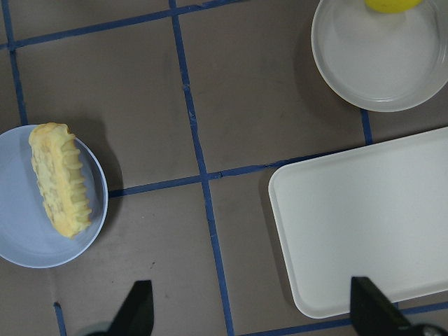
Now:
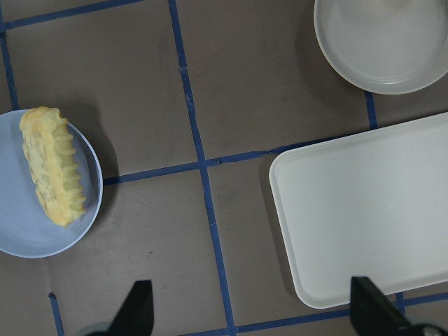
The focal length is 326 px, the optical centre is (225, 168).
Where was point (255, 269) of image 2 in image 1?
[254, 279]
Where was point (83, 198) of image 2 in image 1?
[89, 210]
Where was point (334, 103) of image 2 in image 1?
[331, 119]
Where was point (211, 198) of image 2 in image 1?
[212, 210]
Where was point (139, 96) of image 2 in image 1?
[144, 112]
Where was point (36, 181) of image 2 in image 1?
[43, 194]
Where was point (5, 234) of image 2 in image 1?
[12, 244]
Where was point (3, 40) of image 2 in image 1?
[13, 57]
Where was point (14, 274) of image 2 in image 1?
[20, 284]
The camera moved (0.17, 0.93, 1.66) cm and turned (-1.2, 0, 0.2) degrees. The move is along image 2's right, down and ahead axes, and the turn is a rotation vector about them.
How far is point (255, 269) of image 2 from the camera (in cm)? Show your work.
Match in image 1: (254, 279)
Lens distortion: small
With the camera's turn undone = (254, 279) rotated by (1.2, 0, -0.2) degrees = (254, 271)
Shift in y = 271 - 269 = 2 px, too small to triangulate
Depth ≈ 45.5 cm
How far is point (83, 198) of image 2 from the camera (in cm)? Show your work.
Match in image 1: (89, 210)
Lens distortion: small
With the camera's turn undone = (89, 210) rotated by (1.2, 0, -0.2) degrees = (89, 204)
Shift in x = 89 - 83 = 6 px, too small to triangulate
Depth ≈ 42.5 cm
